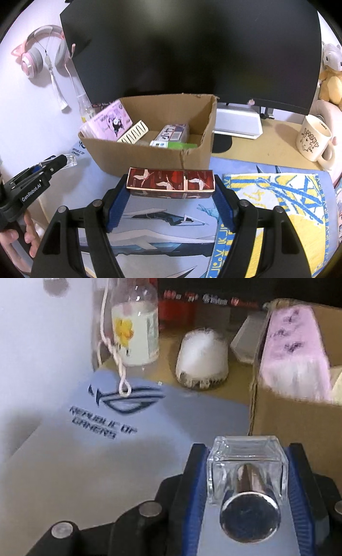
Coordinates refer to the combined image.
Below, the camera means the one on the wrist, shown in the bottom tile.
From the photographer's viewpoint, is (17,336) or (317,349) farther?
(17,336)

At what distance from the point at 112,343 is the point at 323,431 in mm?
280

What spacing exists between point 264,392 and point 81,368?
0.31 meters

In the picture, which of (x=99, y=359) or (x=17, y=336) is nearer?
(x=17, y=336)

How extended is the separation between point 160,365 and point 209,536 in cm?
23.1

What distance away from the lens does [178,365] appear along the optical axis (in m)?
0.35

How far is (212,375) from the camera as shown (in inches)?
13.07

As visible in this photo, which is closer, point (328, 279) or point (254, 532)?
point (254, 532)

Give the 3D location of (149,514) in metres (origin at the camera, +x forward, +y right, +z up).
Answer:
(0.082, -0.007, -0.027)

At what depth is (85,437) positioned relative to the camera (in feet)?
0.96

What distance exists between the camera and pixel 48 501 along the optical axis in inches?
9.44

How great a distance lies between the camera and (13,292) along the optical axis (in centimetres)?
26.5

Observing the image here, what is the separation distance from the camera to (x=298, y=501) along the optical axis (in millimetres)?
85

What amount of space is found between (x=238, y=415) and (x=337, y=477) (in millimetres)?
131

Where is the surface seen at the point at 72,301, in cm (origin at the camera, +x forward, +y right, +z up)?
(35.3, -13.5, 14.1)

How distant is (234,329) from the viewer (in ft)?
1.47

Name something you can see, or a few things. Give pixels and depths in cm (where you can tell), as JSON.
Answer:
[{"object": "clear glass perfume bottle", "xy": [245, 468]}, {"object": "drink bottle", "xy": [136, 311], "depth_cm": 31.5}]

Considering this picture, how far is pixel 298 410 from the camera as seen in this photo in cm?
16.0
